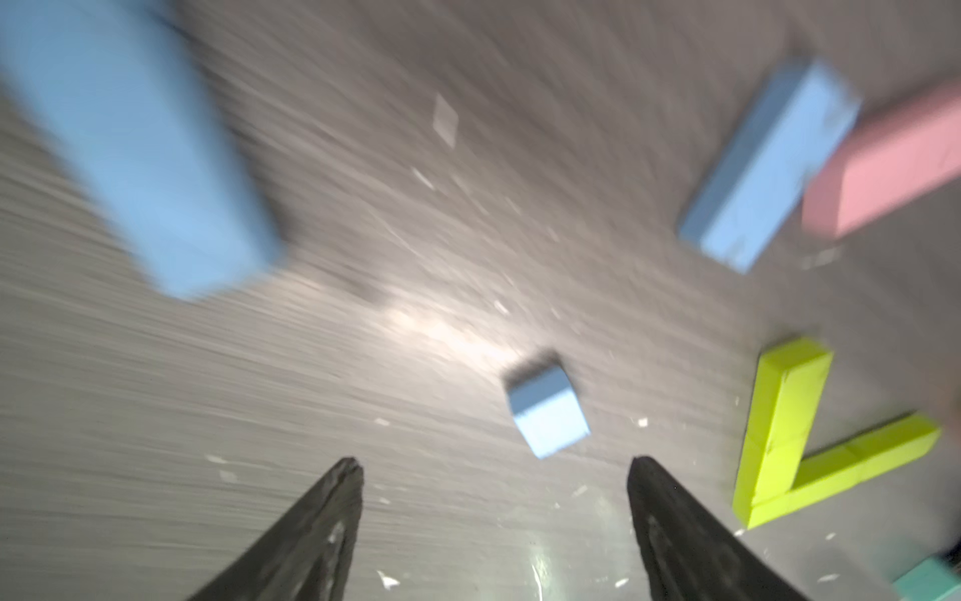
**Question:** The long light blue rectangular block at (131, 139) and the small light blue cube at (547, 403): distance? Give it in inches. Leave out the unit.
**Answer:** 5.9

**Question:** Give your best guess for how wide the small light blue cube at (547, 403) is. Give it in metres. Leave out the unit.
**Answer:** 0.028

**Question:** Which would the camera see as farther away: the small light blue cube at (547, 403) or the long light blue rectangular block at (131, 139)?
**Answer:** small light blue cube

